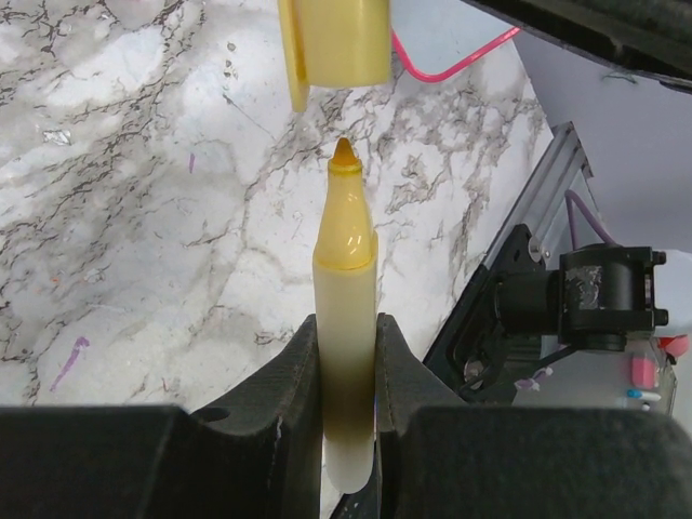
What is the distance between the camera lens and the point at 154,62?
0.879 ft

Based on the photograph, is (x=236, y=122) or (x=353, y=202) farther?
(x=236, y=122)

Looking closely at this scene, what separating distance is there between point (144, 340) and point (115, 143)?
0.10 m

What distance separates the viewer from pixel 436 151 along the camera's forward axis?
1.412 ft

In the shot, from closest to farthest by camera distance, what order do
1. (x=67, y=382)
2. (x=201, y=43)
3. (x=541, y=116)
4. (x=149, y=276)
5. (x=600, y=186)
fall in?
1. (x=67, y=382)
2. (x=149, y=276)
3. (x=201, y=43)
4. (x=541, y=116)
5. (x=600, y=186)

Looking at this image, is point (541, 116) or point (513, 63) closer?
point (513, 63)

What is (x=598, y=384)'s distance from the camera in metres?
0.61

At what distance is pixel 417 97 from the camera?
42.2 centimetres

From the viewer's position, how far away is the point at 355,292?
0.10m

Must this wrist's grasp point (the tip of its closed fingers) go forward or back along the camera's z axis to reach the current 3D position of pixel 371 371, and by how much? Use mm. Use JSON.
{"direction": "back", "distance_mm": 33}

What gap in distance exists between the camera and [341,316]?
0.345 feet

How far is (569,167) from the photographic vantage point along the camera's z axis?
24.29 inches

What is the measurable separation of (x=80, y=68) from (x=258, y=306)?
0.16 m

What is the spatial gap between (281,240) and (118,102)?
120 mm

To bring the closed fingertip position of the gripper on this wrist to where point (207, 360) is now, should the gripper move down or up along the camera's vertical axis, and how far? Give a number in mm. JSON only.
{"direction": "down", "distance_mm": 37}

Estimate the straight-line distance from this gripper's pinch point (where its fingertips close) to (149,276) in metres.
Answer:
0.15

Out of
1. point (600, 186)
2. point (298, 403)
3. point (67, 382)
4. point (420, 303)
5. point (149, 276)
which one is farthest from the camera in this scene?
point (600, 186)

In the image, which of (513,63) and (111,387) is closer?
(111,387)

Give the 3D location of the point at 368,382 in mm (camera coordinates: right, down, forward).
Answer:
(6, 31, 117)

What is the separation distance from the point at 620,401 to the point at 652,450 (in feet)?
2.48

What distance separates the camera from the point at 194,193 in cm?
27.5

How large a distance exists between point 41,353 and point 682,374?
9.705 feet

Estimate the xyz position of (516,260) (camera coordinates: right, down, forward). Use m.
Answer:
(0.183, 0.001, 0.491)

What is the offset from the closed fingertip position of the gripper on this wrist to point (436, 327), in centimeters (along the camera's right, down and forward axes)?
(7.7, 3.9, 25.6)

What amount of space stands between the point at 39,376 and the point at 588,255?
0.38 meters

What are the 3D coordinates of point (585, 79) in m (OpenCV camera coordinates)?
(0.304, -0.228, 0.574)

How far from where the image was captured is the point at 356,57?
0.08 m
